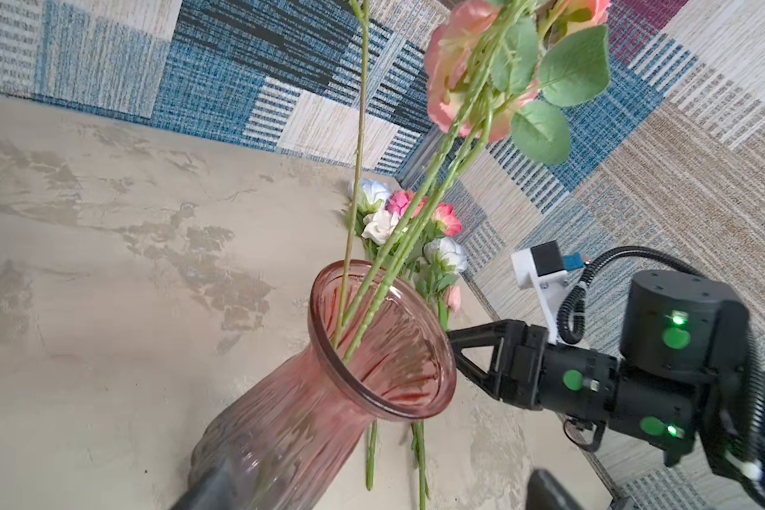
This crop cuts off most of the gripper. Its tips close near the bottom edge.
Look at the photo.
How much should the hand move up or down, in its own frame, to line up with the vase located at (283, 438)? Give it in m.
0.116 m down.
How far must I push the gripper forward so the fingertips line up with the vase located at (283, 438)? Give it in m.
~0.118 m.
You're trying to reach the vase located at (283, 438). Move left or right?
Left.
